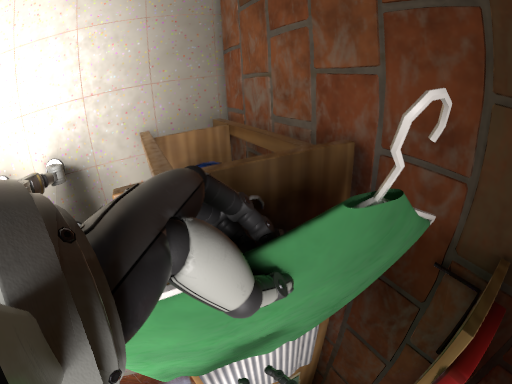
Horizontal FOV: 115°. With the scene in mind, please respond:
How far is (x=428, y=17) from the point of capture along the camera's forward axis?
29.4cm

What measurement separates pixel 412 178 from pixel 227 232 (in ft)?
1.40

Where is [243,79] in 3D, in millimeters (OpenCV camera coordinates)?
(-51, -457, 967)

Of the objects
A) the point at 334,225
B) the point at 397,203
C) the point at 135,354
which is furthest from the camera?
the point at 135,354

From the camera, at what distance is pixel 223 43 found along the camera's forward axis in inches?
41.00

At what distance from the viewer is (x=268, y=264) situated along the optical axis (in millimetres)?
130

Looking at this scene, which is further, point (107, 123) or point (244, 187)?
point (107, 123)

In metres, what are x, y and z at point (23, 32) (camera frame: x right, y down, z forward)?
(-0.980, -0.672, 0.596)

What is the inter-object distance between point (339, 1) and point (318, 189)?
0.44 meters

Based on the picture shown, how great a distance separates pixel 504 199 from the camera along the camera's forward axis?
26.6 centimetres

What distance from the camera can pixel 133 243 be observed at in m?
0.06

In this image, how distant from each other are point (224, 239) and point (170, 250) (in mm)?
20

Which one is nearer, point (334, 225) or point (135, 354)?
point (334, 225)

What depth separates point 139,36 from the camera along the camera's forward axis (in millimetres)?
873

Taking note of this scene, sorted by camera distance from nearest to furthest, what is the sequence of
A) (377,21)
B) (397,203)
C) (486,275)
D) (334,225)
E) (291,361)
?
(334,225) < (397,203) < (486,275) < (377,21) < (291,361)

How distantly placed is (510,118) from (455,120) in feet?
0.34

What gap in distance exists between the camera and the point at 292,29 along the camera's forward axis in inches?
24.51

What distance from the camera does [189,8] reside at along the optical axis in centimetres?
91.8

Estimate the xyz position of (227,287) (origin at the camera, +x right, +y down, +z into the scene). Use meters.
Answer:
(-0.010, 0.032, 0.081)

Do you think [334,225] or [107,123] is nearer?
[334,225]

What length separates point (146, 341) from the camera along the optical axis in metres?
0.15

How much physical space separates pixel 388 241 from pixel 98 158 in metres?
1.15

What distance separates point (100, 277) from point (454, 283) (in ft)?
1.83
